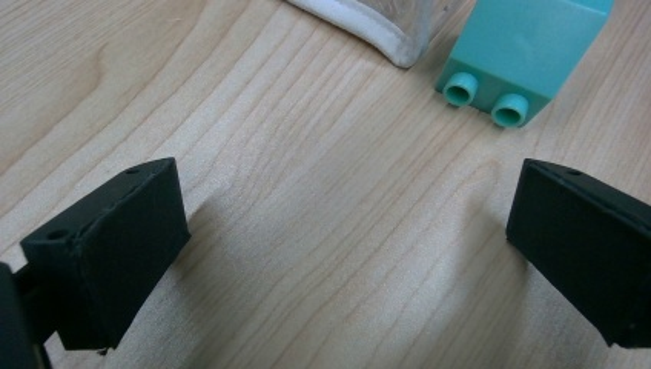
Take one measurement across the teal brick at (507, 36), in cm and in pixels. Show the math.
Physical size ~ 3.2 cm
Edge pixels: (468, 17), (572, 69)
Apparent size = sqrt((572 - 468)**2 + (69 - 17)**2) = 116 px
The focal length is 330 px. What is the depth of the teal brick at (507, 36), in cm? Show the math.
Depth = focal length * physical size / apparent size = 330 * 3.2 / 116 = 9.1 cm
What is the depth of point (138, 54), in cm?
11.8
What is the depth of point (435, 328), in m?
0.086
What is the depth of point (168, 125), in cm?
10.7
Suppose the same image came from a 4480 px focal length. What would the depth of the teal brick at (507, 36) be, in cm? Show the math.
Depth = focal length * physical size / apparent size = 4480 * 3.2 / 116 = 123.6 cm
